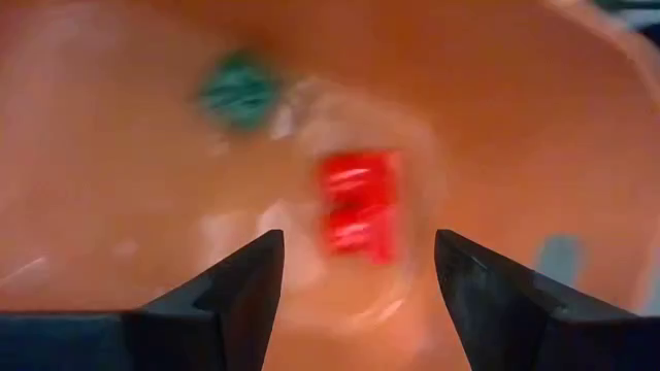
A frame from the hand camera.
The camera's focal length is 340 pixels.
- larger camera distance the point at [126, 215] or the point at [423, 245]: the point at [423, 245]
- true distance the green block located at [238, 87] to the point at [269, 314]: 14 cm
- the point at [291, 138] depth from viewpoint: 19 cm
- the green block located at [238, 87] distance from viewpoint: 18 cm
